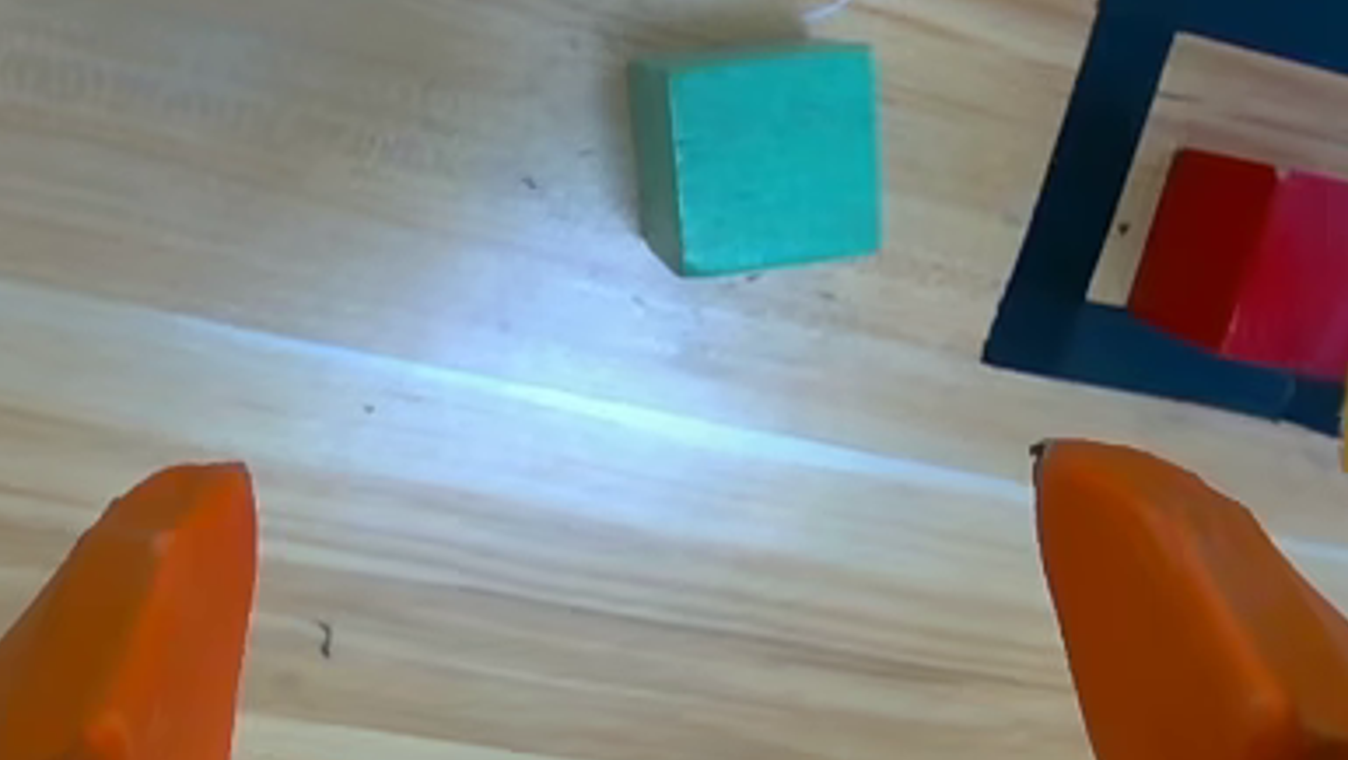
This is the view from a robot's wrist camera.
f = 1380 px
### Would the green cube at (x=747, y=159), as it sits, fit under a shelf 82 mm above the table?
Yes.

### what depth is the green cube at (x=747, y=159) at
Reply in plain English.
The distance from the camera to the green cube at (x=747, y=159) comes out to 260 mm.

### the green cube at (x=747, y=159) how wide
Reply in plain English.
For the green cube at (x=747, y=159), the width is 47 mm.

